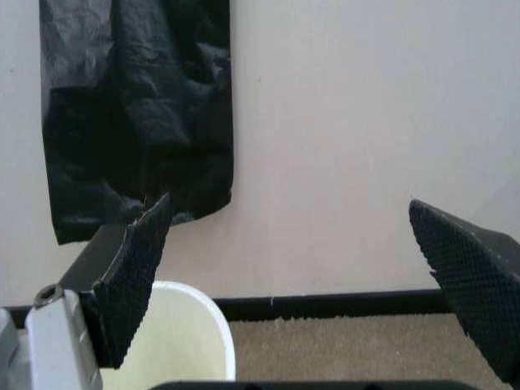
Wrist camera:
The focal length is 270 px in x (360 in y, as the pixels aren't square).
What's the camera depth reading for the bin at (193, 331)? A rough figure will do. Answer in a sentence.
The camera is 15 inches from the bin at (193, 331).

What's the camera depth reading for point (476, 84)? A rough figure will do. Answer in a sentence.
The camera is 20 inches from point (476, 84).

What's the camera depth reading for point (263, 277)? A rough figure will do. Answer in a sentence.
The camera is 26 inches from point (263, 277).

